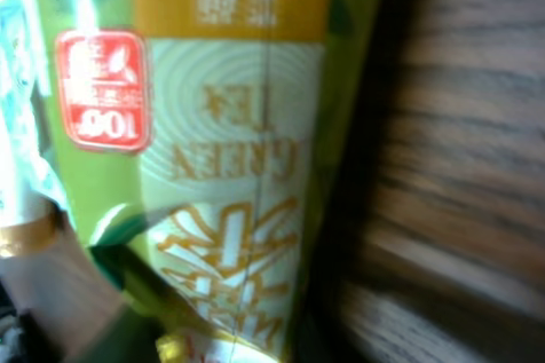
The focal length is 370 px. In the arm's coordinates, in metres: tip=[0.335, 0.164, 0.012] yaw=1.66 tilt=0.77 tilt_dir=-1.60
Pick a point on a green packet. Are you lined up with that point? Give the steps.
Green packet: at (199, 44)
Where the gripper would land if it went straight down: (288, 249)
Gap right in the picture ≈ 0.011 m, after correcting for the viewing angle (in raw pixels, the point is left of the landing spot)
Gap up in the picture ≈ 0.061 m
Picture right, in the arm's axes = (cos(yaw), sin(yaw)) = (cos(1.66), sin(1.66)) = (-0.089, 0.996)
Picture up, in the arm's axes = (-sin(yaw), cos(yaw)) = (-0.996, -0.089)
Move = gap right × picture right + gap up × picture up = 0.011 × (-0.089, 0.996) + 0.061 × (-0.996, -0.089) = (-0.062, 0.006) m
Target = tip + move = (0.335, 0.164) + (-0.062, 0.006) = (0.273, 0.170) m
Length of the move = √((-0.062)² + 0.006²) = 0.062 m
Lined up (within 0.02 m)? 0.062 ≥ 0.02, so no
